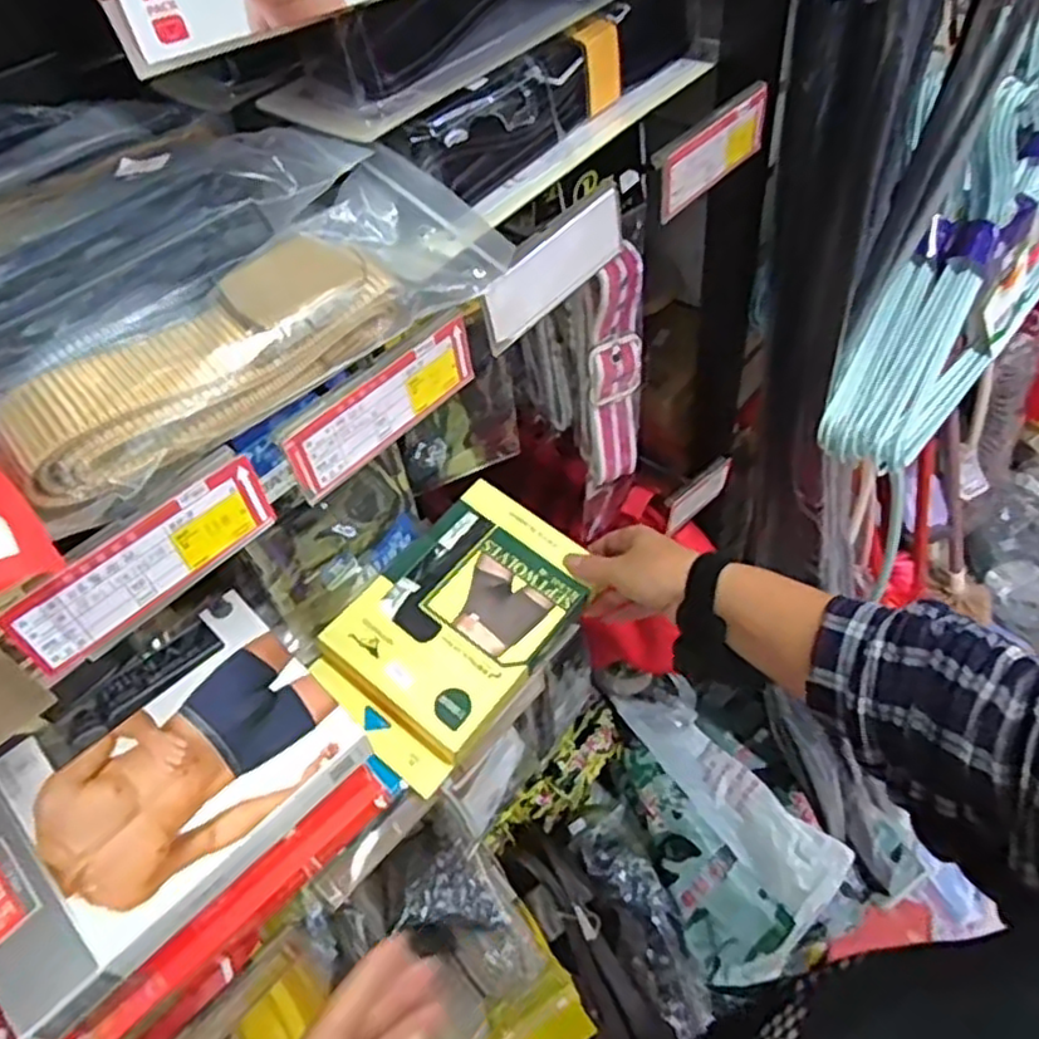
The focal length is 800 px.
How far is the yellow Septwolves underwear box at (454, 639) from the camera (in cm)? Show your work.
Endpoints: (557, 530), (375, 713)
Real size ~ 19.2 cm
Size in the image = sqrt((557 - 375)**2 + (713 - 530)**2) = 258 px
Distance from the camera = focal length * real size / size in the image = 800 * 19.2 / 258 = 59.5 cm
